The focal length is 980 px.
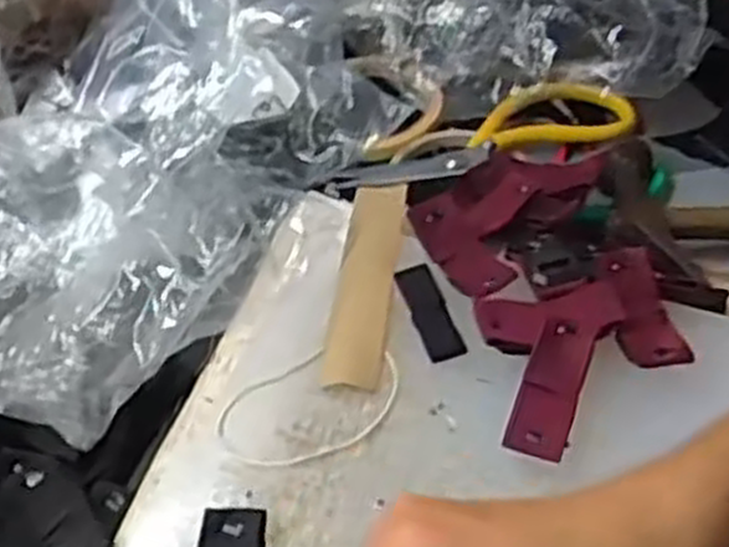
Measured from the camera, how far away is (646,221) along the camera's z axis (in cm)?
51.0

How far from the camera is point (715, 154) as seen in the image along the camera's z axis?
1.910ft

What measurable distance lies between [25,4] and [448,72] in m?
0.25

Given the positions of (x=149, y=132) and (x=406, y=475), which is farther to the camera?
(x=149, y=132)

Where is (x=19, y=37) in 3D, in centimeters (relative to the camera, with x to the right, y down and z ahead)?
(-19.3, -13.2, 55.6)

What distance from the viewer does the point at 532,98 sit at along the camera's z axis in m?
0.59

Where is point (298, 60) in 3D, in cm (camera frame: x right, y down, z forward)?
(-4.0, -12.8, 59.1)

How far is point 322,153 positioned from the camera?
583 mm

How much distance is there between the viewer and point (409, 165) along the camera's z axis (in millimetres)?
576

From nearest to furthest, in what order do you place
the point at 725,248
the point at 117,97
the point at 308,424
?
the point at 308,424
the point at 725,248
the point at 117,97

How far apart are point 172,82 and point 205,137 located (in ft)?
0.15

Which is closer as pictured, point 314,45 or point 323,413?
point 323,413

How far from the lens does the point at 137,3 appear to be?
0.57m

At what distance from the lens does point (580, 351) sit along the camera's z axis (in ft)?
1.40

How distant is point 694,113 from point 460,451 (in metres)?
0.31

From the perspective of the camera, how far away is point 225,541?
386mm

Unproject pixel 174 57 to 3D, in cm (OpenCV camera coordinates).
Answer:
(-11.0, -12.5, 57.4)

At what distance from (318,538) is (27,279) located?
22.2 cm

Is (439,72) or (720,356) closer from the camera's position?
(720,356)

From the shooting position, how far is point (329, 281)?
0.47m

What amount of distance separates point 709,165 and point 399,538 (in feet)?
1.32

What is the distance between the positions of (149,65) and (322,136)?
108mm

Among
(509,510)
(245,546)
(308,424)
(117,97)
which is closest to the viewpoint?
(509,510)
